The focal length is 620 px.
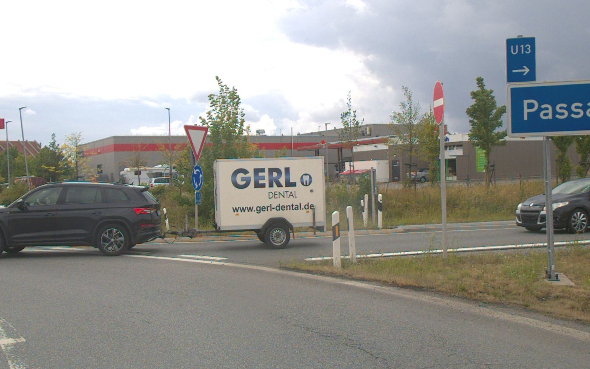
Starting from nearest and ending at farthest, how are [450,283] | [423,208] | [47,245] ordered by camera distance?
1. [450,283]
2. [47,245]
3. [423,208]

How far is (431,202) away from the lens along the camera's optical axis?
102 ft

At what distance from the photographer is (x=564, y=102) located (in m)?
9.13

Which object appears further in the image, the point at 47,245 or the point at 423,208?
the point at 423,208

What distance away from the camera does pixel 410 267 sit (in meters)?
10.2

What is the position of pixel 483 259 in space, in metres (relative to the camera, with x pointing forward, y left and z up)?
(11.01, -3.29, -1.26)

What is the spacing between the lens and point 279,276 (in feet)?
33.7

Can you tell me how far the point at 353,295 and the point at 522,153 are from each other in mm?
62641

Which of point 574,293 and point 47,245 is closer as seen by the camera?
point 574,293

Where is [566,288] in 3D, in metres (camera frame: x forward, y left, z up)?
(8.48, -3.63, -1.33)

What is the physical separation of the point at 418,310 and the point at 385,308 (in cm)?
37

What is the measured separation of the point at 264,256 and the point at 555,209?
26.3 feet

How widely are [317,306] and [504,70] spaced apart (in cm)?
448

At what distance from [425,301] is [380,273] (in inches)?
78.7

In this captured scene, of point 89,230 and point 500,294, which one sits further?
point 89,230

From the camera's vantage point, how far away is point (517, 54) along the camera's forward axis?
30.3 feet

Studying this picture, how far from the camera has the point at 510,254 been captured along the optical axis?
38.7ft

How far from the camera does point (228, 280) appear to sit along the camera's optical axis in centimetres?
998

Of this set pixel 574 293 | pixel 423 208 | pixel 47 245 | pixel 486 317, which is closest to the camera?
pixel 486 317

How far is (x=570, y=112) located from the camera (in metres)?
9.11

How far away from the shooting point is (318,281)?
379 inches

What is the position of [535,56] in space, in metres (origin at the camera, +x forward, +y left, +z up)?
(9.20, -3.52, 1.79)

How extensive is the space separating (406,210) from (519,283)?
69.1 ft
